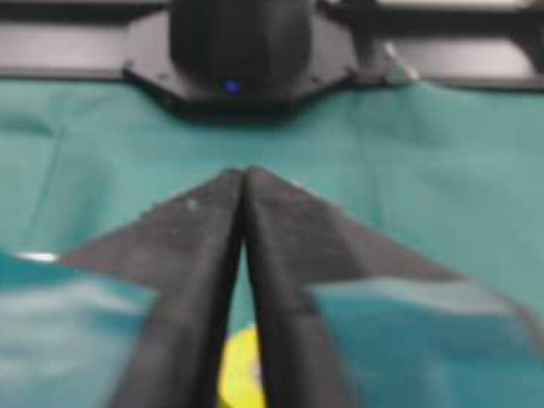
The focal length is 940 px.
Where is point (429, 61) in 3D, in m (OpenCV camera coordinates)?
(0.138, -0.125, 0.823)

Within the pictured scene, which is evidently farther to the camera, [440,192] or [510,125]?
[510,125]

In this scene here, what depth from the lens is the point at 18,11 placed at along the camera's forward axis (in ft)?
2.833

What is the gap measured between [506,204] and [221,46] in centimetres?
25.2

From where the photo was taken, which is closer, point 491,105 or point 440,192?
point 440,192

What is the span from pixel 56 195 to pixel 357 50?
325 millimetres

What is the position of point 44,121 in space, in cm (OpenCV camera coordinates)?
(-17.3, -6.3, 70.7)

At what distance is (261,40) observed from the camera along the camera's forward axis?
2.422ft

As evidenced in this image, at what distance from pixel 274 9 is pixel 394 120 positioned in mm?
127

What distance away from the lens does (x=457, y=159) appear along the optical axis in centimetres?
69.0

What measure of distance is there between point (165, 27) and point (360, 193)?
28.1 cm

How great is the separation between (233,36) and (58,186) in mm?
192

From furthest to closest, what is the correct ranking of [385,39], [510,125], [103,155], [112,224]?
[385,39] > [510,125] > [103,155] > [112,224]

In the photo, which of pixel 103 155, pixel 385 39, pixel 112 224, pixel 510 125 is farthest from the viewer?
pixel 385 39

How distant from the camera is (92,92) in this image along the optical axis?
29.41 inches

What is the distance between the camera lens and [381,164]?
67.8 cm

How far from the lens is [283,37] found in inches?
29.38

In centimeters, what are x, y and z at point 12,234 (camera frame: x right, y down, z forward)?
(-16.5, 2.0, 59.2)

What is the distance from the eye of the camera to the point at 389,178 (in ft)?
2.174

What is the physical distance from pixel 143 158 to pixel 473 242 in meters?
0.237

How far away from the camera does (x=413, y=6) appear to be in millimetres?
887

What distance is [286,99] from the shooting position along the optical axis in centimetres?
72.6

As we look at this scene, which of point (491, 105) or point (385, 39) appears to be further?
point (385, 39)
